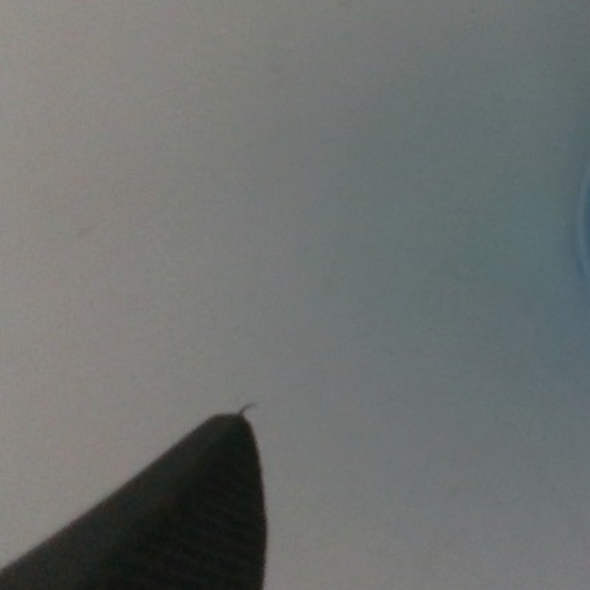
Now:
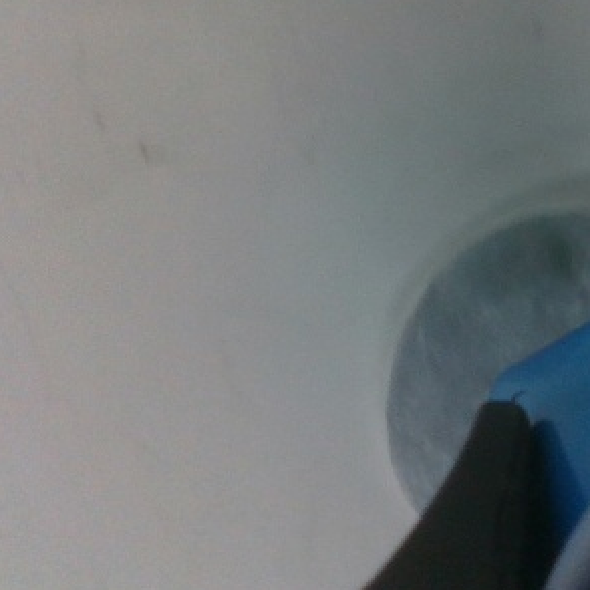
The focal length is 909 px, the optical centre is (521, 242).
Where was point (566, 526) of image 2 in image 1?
on the gripper
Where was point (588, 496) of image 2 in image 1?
on the gripper
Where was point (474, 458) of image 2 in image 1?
on the gripper
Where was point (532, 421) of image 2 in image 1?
on the gripper
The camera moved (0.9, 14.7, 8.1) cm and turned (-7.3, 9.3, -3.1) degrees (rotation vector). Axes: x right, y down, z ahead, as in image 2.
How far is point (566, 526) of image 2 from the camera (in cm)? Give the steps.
Match in image 1: it moves with the camera, so can't triangulate
Depth ~ 9.3 cm
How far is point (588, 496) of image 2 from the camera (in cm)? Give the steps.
Match in image 1: it moves with the camera, so can't triangulate
Depth ~ 9.0 cm
